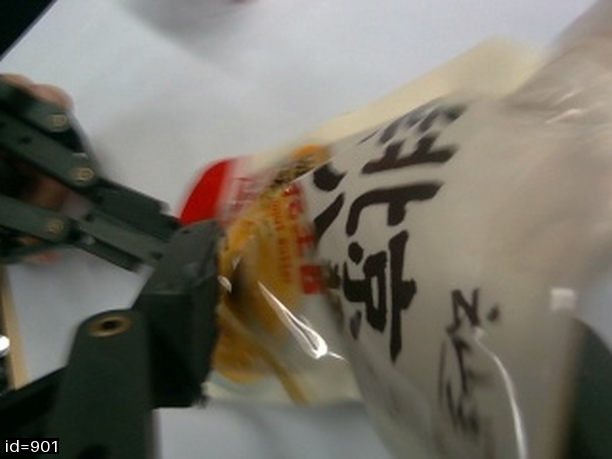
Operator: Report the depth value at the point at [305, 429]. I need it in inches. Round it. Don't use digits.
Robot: five inches
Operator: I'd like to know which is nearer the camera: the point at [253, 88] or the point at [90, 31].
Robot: the point at [253, 88]
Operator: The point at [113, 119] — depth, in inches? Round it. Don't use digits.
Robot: nine inches
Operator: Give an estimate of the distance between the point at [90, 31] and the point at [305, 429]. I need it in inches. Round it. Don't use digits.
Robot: thirteen inches
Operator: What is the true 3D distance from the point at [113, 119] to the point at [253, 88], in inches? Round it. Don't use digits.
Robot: four inches
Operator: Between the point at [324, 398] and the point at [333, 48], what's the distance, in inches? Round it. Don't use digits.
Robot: five inches
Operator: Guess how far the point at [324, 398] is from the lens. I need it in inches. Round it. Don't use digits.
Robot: four inches
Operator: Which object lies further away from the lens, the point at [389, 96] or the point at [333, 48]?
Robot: the point at [333, 48]
